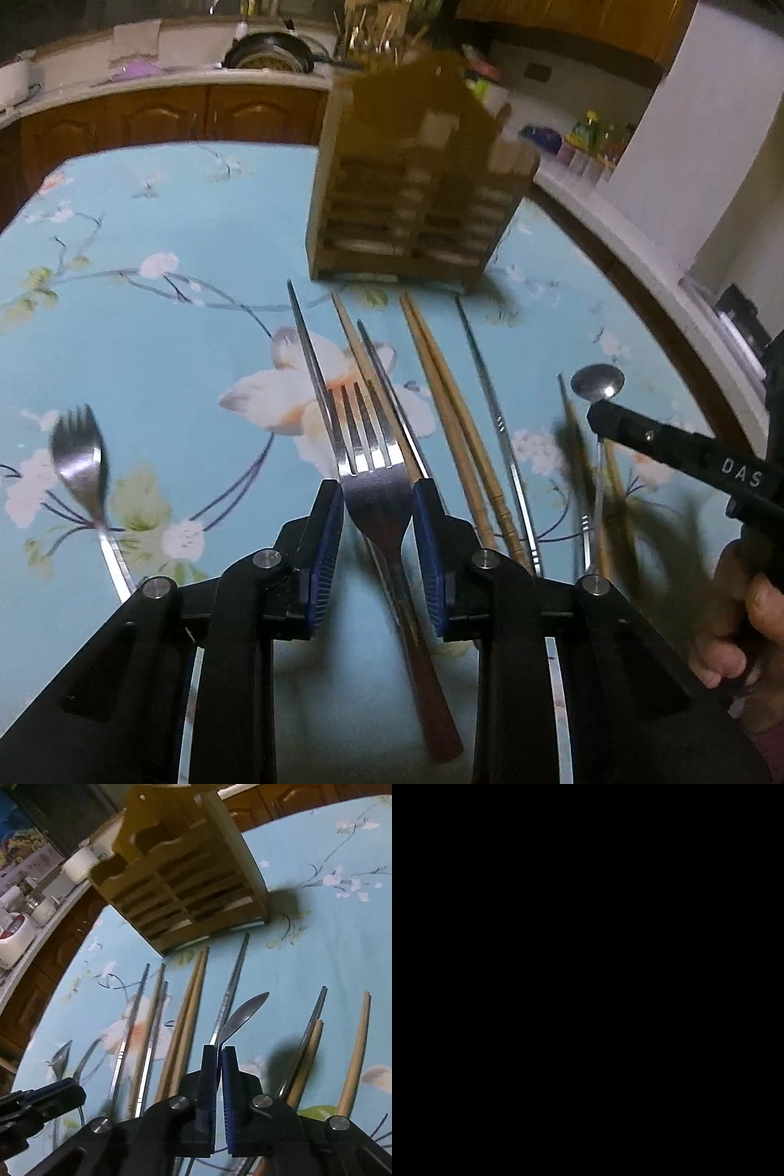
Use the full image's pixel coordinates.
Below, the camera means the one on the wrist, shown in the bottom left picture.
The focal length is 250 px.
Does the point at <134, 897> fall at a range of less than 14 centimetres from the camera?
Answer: no
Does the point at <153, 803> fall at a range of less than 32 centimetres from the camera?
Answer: yes
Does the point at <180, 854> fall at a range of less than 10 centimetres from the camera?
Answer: no
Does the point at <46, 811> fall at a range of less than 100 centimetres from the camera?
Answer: no
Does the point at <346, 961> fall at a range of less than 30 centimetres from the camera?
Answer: yes
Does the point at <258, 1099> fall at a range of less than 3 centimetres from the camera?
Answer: no
